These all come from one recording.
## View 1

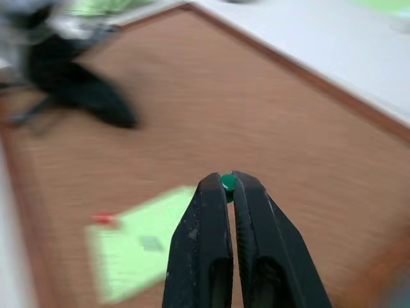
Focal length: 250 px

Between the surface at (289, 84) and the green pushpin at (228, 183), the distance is 7.7 inches.
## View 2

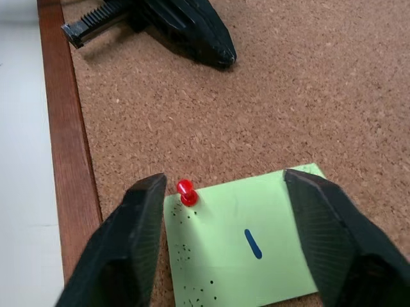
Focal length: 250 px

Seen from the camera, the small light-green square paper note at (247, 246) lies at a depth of 4.1 inches.
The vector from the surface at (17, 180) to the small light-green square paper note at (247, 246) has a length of 4.9 inches.
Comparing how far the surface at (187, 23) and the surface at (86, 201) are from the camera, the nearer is the surface at (86, 201).
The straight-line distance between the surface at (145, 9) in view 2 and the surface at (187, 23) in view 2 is 1.4 inches.
